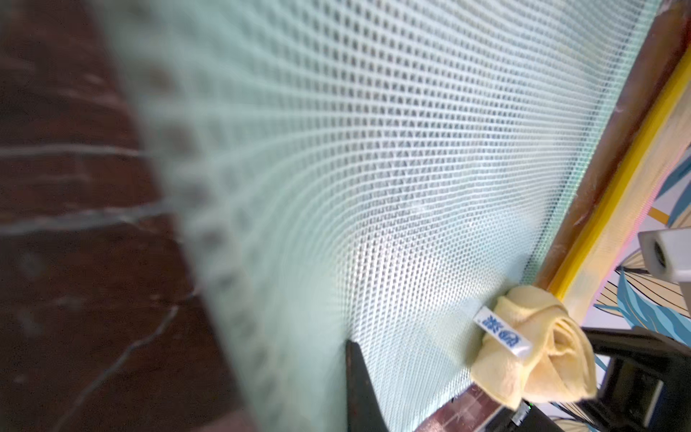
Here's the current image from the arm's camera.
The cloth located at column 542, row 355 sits 15 cm from the camera.
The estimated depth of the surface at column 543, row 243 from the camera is 18 cm.
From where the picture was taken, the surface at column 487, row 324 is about 16 cm away.
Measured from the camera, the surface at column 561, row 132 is 13 cm away.
